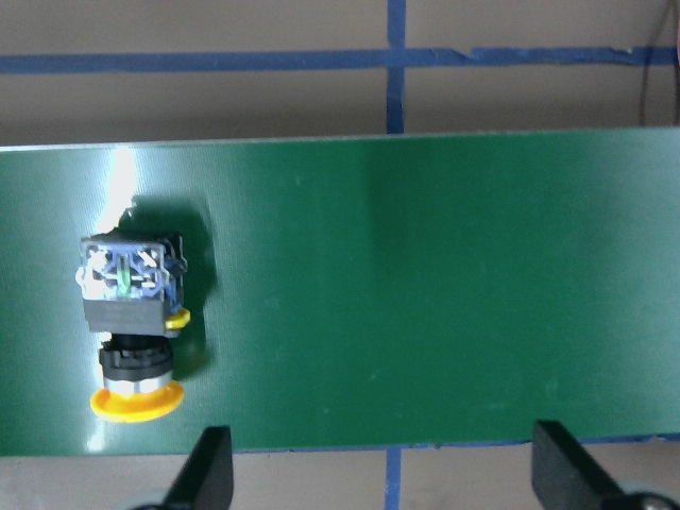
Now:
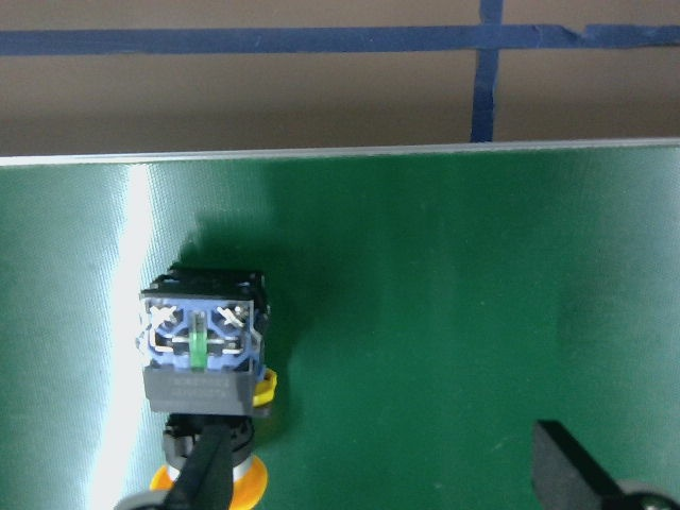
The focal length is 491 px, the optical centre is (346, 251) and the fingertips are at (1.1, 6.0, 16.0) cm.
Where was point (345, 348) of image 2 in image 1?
[247, 297]
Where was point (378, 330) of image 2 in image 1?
[272, 282]
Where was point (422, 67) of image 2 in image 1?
[345, 81]
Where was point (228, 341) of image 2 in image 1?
[146, 278]
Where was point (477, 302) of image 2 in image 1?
[347, 258]
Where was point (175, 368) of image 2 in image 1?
[107, 297]
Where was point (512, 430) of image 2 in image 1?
[383, 364]
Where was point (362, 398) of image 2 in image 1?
[263, 338]
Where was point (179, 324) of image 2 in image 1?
[109, 264]
